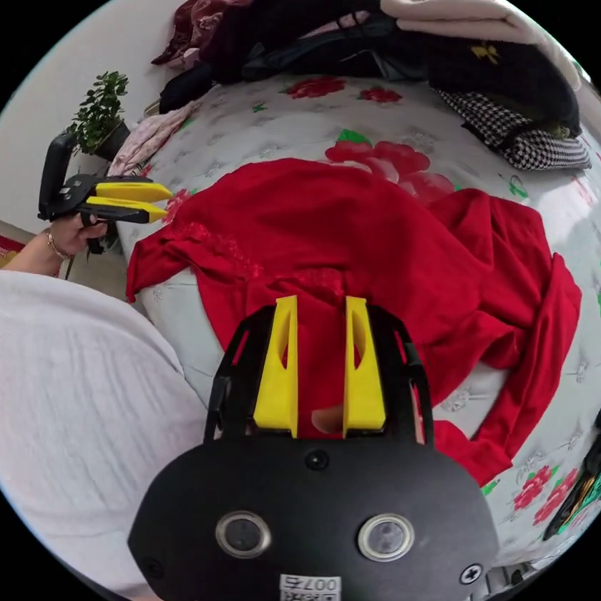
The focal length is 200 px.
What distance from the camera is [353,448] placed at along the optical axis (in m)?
0.045

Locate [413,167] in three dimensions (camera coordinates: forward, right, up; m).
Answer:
(0.189, 0.136, 0.163)

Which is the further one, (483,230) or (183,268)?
(183,268)

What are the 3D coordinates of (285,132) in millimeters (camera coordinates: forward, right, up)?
(265, -27, 278)

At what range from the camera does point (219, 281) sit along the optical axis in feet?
0.712

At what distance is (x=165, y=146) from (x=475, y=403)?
845 mm

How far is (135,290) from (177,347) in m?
0.141

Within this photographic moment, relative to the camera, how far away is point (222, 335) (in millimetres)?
202

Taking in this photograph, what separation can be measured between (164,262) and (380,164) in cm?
31.1

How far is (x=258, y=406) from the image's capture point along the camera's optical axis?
6.4 cm

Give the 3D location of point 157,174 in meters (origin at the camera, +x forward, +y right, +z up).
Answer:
(0.374, -0.365, 0.315)

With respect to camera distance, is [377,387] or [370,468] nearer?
[370,468]

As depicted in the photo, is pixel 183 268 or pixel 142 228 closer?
pixel 183 268

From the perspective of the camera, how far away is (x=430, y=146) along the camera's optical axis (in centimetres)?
18.9

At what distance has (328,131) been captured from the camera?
9.44 inches

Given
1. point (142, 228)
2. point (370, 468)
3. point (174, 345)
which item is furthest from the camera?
point (142, 228)

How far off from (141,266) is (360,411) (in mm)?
344

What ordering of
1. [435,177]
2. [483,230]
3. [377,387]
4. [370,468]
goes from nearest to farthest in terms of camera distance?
1. [370,468]
2. [377,387]
3. [483,230]
4. [435,177]

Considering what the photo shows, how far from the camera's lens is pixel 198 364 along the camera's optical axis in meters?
0.213

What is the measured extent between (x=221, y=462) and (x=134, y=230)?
49.2 cm

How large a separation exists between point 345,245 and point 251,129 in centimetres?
33.0

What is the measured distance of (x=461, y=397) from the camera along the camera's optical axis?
0.132 m

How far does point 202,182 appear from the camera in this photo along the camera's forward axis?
0.295 metres
